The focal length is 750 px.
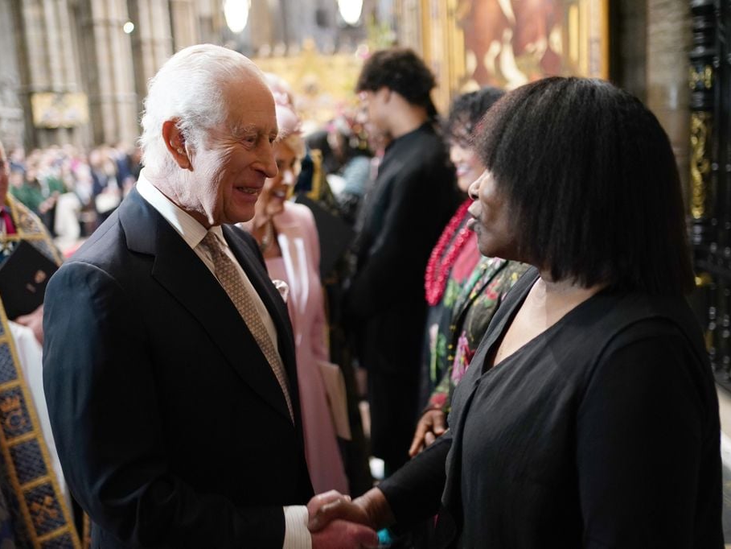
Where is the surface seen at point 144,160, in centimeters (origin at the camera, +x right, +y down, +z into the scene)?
(-48, -25, 162)

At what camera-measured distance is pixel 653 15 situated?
452 centimetres

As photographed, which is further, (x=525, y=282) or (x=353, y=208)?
(x=353, y=208)

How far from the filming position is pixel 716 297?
15.1ft

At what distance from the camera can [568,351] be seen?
1.16 meters

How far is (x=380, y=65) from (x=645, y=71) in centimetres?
210

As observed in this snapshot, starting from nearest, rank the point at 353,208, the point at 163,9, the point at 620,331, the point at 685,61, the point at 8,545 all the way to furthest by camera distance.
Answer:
1. the point at 620,331
2. the point at 8,545
3. the point at 685,61
4. the point at 353,208
5. the point at 163,9

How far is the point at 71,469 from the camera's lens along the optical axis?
1429 millimetres

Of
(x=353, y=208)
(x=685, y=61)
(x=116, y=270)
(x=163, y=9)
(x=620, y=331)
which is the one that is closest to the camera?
(x=620, y=331)

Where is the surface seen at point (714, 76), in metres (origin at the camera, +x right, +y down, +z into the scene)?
(1.98, -1.12, 4.25)

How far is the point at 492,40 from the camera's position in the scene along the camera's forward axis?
22.2 feet

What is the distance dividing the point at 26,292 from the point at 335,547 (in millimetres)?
1961

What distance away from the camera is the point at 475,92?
2586 mm

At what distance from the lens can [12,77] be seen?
2173cm

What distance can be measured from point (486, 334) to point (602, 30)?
12.4 ft

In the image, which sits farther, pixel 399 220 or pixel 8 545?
pixel 399 220

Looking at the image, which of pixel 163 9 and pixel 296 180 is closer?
pixel 296 180

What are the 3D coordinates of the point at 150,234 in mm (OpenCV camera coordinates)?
(-440, -81, 1525)

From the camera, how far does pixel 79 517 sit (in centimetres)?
306

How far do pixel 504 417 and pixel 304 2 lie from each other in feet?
144

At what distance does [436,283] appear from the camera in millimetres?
2764

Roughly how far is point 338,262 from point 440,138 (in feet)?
2.43

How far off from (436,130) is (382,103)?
29 centimetres
